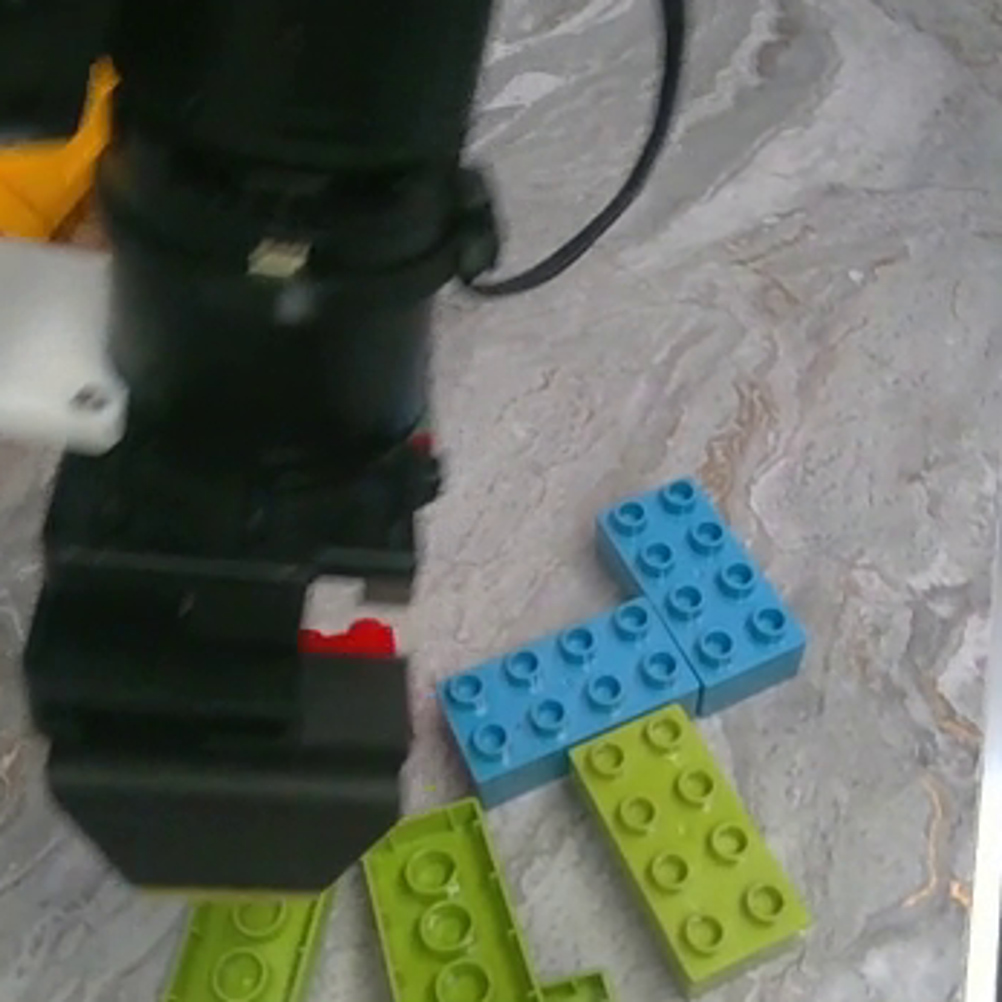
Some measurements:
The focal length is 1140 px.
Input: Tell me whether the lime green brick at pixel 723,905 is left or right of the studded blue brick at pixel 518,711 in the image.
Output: right
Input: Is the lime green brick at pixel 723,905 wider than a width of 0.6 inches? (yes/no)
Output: Yes.
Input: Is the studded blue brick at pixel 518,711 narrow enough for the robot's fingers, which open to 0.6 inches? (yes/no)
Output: No.
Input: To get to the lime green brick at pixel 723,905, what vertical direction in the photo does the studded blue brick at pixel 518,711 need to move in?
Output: down
